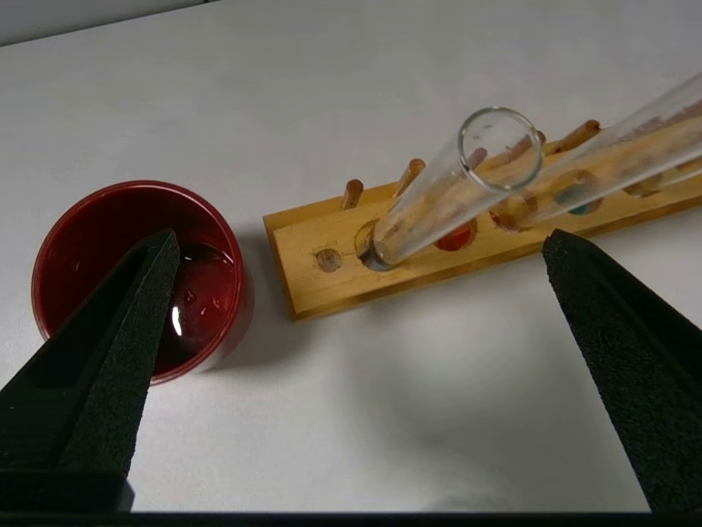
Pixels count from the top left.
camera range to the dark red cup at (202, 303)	0.260 m.
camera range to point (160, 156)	0.280 m.
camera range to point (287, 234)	0.188 m.
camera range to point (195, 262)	0.262 m.
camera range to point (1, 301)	0.255 m.
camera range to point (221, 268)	0.261 m.
